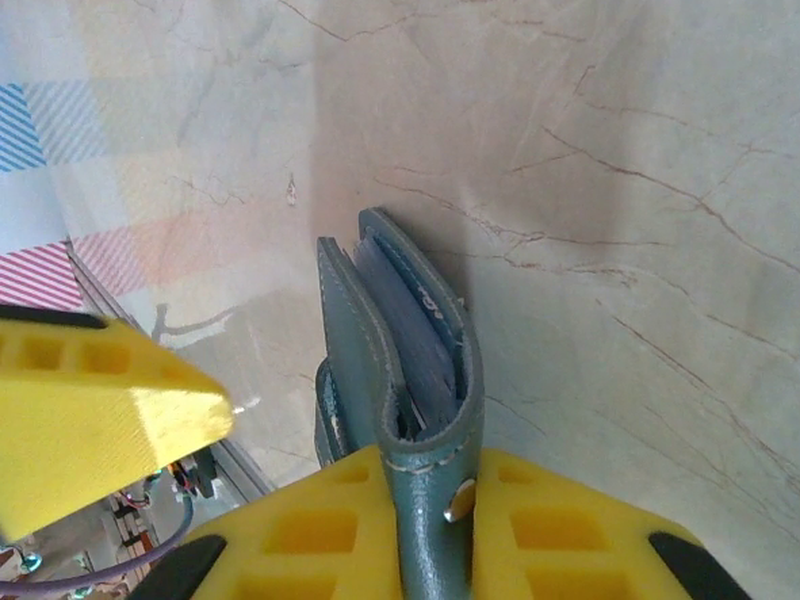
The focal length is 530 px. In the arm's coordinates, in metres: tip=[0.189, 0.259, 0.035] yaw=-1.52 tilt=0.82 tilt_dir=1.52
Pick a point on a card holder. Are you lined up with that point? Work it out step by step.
Card holder: at (394, 343)
Spot straight below the gripper: (532, 410)
Offset right in the picture ≈ -0.008 m
Offset up in the picture ≈ 0.023 m
Picture right, in the arm's axes = (cos(yaw), sin(yaw)) = (cos(-1.52), sin(-1.52)) = (0.051, -0.999)
Picture up, in the arm's axes = (-sin(yaw), cos(yaw)) = (0.999, 0.051)
Move = offset right × picture right + offset up × picture up = -0.008 × (0.051, -0.999) + 0.023 × (0.999, 0.051) = (0.023, 0.009) m
Target = tip + move = (0.189, 0.259) + (0.023, 0.009) = (0.212, 0.268) m
Distance to move = √(0.023² + 0.009²) = 0.025 m
Lined up (within 0.02 m)? 0.025 ≥ 0.02, so no
